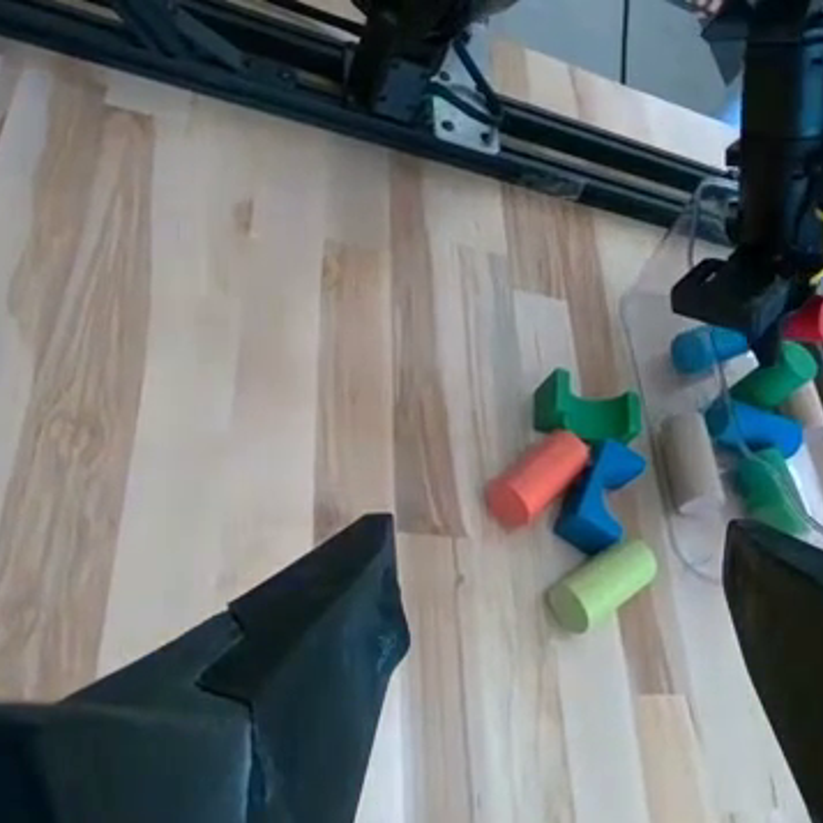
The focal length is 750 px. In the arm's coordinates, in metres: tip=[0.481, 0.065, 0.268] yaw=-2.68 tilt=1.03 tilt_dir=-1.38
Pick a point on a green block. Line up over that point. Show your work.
Green block: at (598, 418)
Spot straight below the gripper: (259, 802)
Error right in the image ≈ 0.163 m
Error up in the image ≈ 0.226 m
Image right, in the arm's axes = (cos(yaw), sin(yaw)) = (cos(-2.68), sin(-2.68)) = (-0.895, -0.445)
Image up, in the arm's axes = (-sin(yaw), cos(yaw)) = (0.445, -0.895)
Move = error right × image right + error up × image up = 0.163 × (-0.895, -0.445) + 0.226 × (0.445, -0.895) = (-0.045, -0.275) m
Goal = tip + move = (0.481, 0.065) + (-0.045, -0.275) = (0.436, -0.210) m
Length of the move = √((-0.045)² + (-0.275)²) = 0.279 m
Lined up before moving (within 0.02 m)? 0.279 ≥ 0.02, so no
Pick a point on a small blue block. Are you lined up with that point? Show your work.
Small blue block: at (589, 526)
Spot straight below the gripper: (259, 802)
Error right in the image ≈ 0.150 m
Error up in the image ≈ 0.146 m
Image right, in the arm's axes = (cos(yaw), sin(yaw)) = (cos(-2.68), sin(-2.68)) = (-0.895, -0.445)
Image up, in the arm's axes = (-sin(yaw), cos(yaw)) = (0.445, -0.895)
Move = error right × image right + error up × image up = 0.150 × (-0.895, -0.445) + 0.146 × (0.445, -0.895) = (-0.069, -0.197) m
Goal = tip + move = (0.481, 0.065) + (-0.069, -0.197) = (0.412, -0.132) m
Length of the move = √((-0.069)² + (-0.197)²) = 0.209 m
Lined up (within 0.02 m)? 0.209 ≥ 0.02, so no
